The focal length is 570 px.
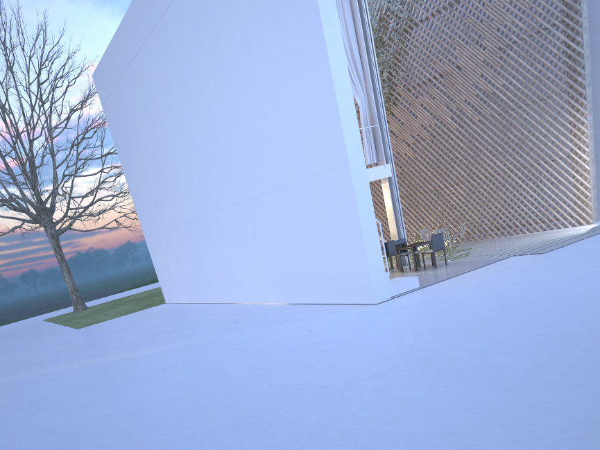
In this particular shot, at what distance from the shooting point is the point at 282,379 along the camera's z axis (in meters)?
3.96

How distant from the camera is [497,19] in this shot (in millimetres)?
9122

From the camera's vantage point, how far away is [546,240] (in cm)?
772

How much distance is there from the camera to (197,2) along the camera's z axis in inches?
318

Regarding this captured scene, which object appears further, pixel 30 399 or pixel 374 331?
pixel 30 399

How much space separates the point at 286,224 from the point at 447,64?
4.09 m

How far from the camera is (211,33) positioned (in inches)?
313

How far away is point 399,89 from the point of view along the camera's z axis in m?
10.7

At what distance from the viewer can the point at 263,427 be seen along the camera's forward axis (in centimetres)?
302

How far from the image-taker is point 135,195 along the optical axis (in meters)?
12.4

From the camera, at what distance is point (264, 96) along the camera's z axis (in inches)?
283

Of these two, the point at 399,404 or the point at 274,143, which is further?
the point at 274,143

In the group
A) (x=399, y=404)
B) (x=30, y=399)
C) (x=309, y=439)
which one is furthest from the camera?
(x=30, y=399)

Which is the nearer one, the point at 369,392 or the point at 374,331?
the point at 369,392

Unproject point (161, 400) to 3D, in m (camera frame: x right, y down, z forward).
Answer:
(-1.06, 1.26, 4.19)

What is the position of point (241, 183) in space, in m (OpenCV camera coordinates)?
(-0.77, -0.49, 8.18)

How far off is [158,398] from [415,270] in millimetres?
4459

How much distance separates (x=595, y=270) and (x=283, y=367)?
2.91 metres

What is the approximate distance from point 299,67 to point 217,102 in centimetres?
202

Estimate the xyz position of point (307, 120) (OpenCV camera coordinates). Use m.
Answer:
(0.08, -0.98, 6.54)

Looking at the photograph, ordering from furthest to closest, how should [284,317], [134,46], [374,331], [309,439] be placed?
[134,46] > [284,317] > [374,331] > [309,439]

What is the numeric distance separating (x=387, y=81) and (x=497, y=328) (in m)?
7.42

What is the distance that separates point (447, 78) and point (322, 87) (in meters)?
4.26
